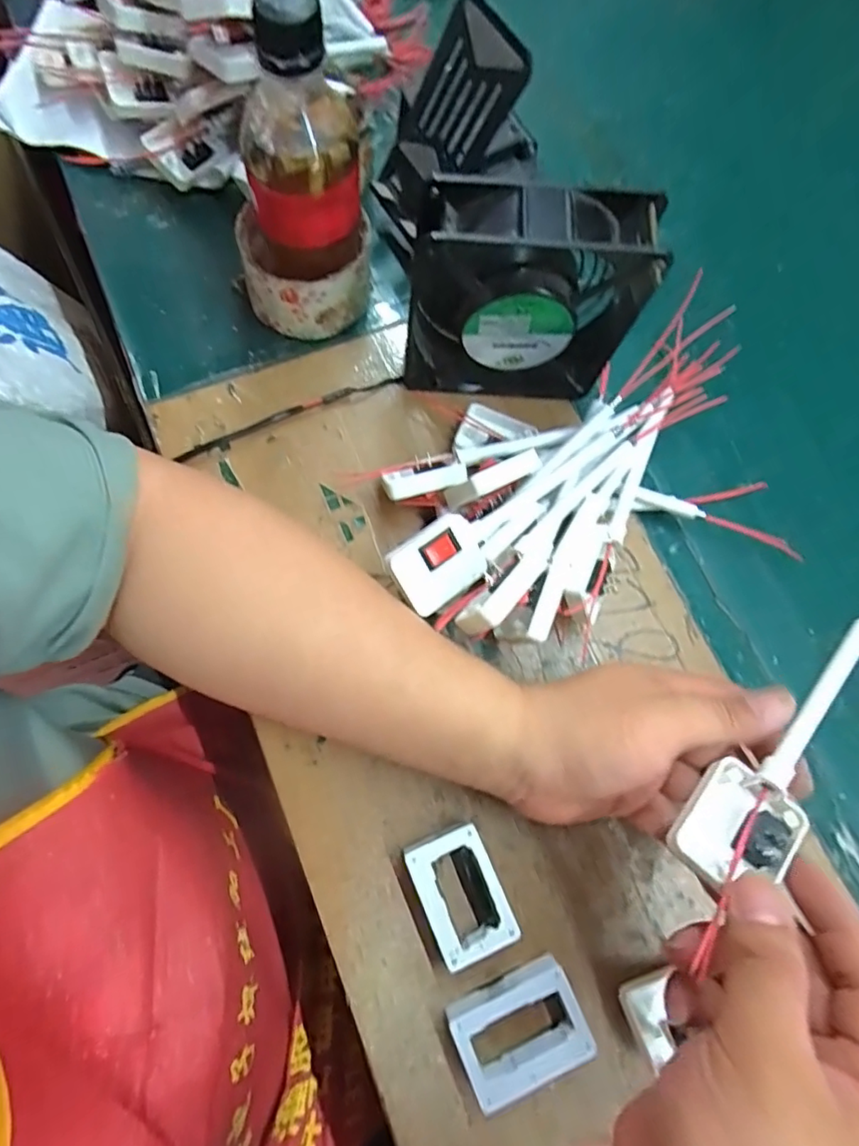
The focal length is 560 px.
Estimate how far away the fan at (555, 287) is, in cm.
31.4
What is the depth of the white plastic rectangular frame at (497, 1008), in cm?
26.8
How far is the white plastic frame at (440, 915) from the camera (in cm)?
28.5
